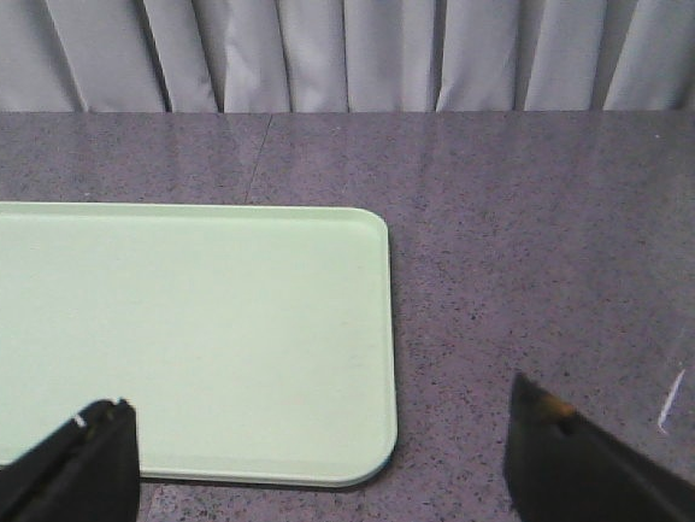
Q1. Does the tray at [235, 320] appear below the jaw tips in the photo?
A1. Nope.

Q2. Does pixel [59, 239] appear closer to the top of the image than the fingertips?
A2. Yep.

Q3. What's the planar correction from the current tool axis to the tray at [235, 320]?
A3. Left by 54 mm, down by 104 mm.

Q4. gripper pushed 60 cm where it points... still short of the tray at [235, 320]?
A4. Nope.

